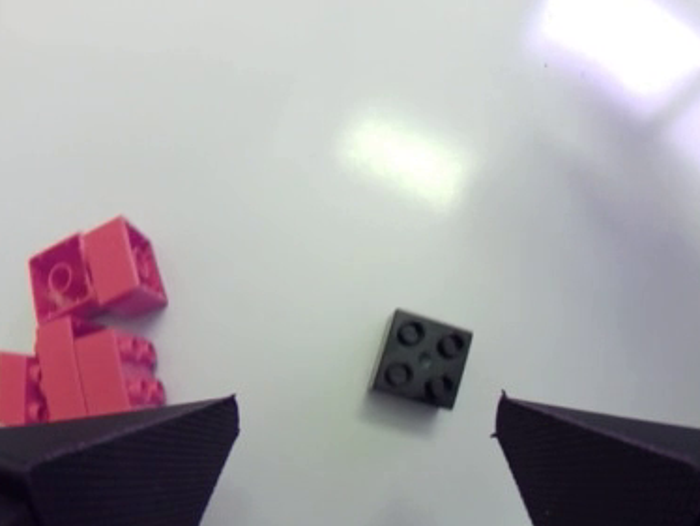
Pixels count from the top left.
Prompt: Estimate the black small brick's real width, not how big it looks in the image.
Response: It's about 3.1 cm across.

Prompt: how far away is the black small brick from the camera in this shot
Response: Estimated at 15.3 cm.

